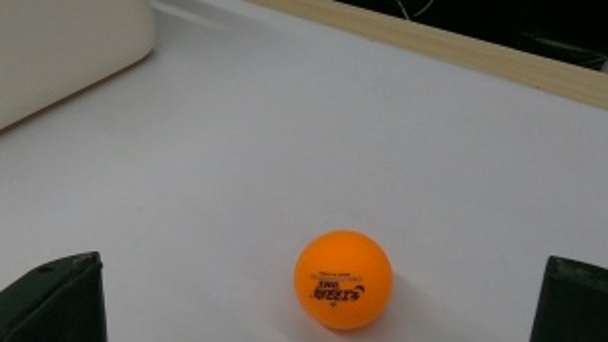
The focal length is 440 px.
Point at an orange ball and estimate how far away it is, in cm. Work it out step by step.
Location: (343, 280)
Edges: (343, 230), (343, 330)
Size in the image = 330 − 230 = 100 px
Actual size ≈ 4.0 cm
Depth = focal length × actual size ÷ size in the image = 440 × 4.0 ÷ 100 = 17.6 cm
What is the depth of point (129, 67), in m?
0.349
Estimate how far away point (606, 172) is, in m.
0.243
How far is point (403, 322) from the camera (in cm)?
18.7
